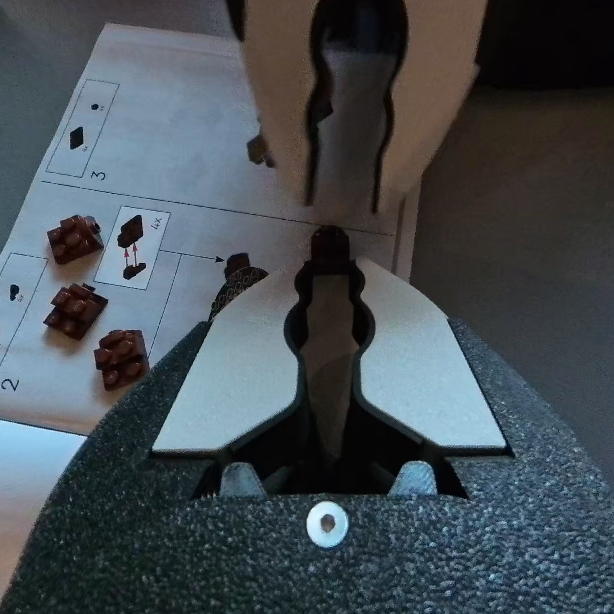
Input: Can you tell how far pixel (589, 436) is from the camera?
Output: Estimated at 12.5cm.
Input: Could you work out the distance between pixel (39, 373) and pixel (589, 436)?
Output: Best guess: 21.3cm.
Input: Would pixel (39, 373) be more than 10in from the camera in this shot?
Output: no
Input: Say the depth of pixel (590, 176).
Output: Somewhere near 14.6cm.
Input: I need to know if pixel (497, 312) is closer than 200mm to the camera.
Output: yes
